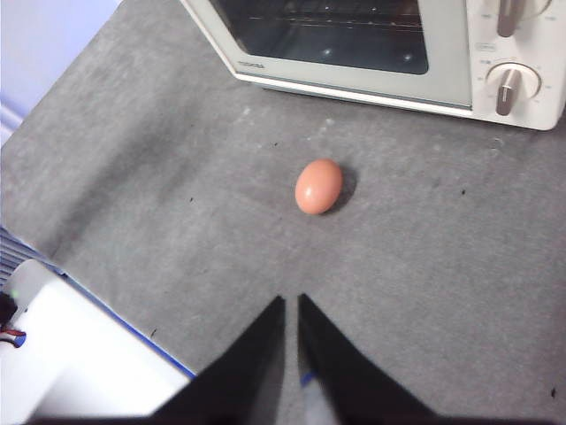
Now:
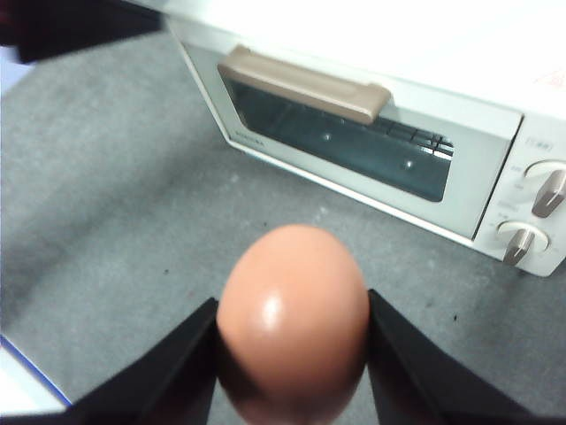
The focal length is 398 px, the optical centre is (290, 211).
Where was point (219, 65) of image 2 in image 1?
out of view
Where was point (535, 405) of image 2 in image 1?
[552, 259]
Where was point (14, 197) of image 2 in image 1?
[65, 163]
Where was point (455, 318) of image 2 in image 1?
[463, 192]
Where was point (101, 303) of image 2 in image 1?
[138, 233]
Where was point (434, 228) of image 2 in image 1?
[434, 108]
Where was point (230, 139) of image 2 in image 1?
[236, 73]
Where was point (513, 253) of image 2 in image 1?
[501, 97]
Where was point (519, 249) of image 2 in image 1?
[505, 89]
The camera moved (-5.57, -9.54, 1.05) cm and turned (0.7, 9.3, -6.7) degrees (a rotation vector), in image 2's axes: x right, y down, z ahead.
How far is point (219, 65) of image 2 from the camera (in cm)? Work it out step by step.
Same point in image 1: out of view, so can't triangulate
Estimated depth ≈ 32.0 cm
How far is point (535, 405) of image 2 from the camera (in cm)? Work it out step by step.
Same point in image 1: (552, 259)
Lens distortion: small
Without the rotation = (552, 259) rotated by (-0.7, -9.3, 6.7) degrees = (461, 284)
Disparity in y = 284 - 405 = -121 px
Pixels from centre = 284 - 211 = 73 px
Depth = (focal length · move down - pixels from centre · move ahead) / disparity = (398 · (-9.54) - 73 · 1.05) / (-121) = (-3796.92 - 76.65) / (-121) = -3873.57 / (-121) = 32.0 cm
